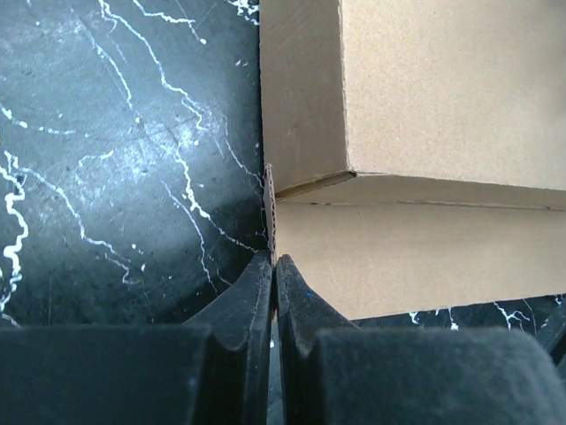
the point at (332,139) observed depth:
5 inches
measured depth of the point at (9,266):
5 inches
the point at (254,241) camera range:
7 inches
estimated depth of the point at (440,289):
8 inches
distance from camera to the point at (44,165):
5 inches
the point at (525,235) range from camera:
9 inches
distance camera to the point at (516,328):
10 inches
